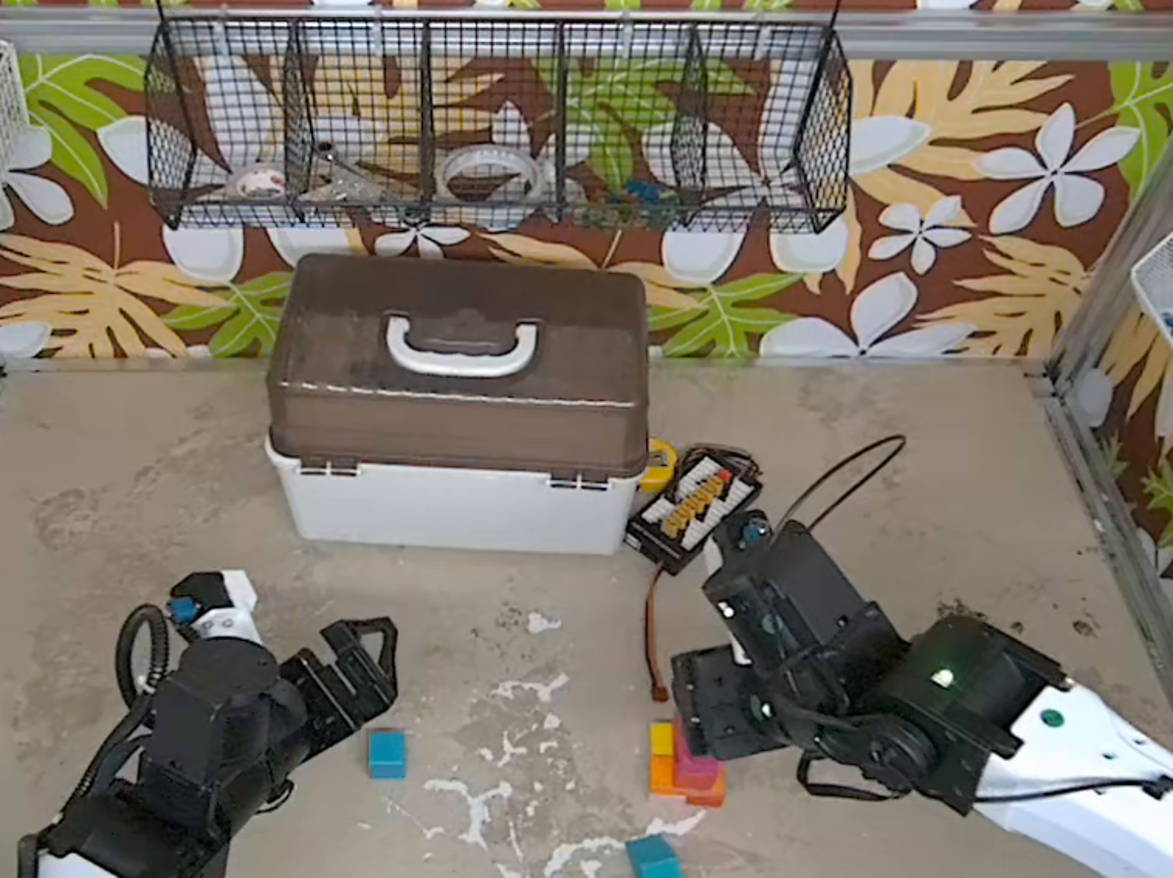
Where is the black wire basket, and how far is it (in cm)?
(298, 99), 98.0 cm
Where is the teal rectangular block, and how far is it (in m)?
(657, 871), 0.877 m
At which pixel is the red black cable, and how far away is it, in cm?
(656, 576), 105.0 cm
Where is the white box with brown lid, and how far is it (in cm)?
(411, 401), 90.8 cm
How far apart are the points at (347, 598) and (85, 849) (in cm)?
46.5
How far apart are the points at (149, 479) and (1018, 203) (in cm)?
89.9
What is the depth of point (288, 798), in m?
0.74
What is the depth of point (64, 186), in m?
1.09
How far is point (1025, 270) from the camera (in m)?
1.18
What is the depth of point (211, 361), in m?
1.27
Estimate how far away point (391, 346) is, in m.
0.94
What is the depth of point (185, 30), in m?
0.92
